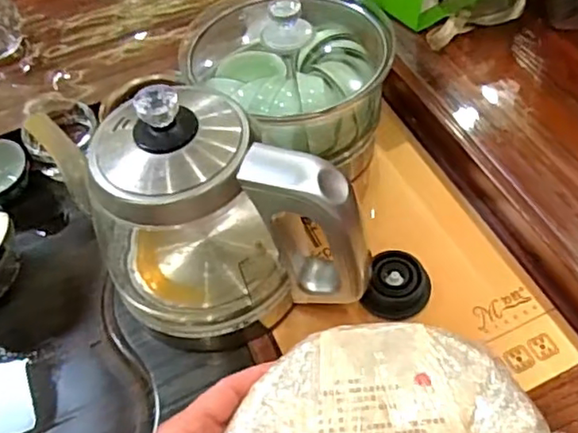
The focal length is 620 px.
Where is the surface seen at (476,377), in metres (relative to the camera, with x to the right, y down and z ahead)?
(0.102, 0.088, 0.329)

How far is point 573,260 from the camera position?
0.43m

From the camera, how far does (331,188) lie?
0.36 metres

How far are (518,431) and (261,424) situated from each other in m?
0.14

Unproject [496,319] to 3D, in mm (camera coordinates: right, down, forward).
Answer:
(151, 75, 439)

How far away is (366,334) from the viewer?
33.7cm

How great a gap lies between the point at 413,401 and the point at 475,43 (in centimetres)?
38.8

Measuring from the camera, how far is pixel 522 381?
1.353 ft

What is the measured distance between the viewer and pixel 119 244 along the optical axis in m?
0.45

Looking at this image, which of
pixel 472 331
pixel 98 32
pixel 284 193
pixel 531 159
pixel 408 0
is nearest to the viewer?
pixel 284 193

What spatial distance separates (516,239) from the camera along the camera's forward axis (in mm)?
472

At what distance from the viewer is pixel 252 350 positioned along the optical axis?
1.438 feet

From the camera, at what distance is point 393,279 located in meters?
0.45

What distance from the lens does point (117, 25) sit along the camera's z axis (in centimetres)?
64.9

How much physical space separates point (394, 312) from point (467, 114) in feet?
0.62

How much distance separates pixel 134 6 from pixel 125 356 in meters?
0.39

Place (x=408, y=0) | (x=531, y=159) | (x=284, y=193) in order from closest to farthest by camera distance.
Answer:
(x=284, y=193) → (x=531, y=159) → (x=408, y=0)

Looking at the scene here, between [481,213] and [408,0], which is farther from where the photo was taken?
[408,0]

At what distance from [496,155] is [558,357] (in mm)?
164

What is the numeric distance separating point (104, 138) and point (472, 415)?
0.869ft

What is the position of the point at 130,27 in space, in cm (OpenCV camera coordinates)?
(-16.3, -19.6, 65.0)

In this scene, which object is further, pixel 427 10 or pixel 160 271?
pixel 427 10

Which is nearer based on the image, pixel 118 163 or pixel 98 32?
pixel 118 163
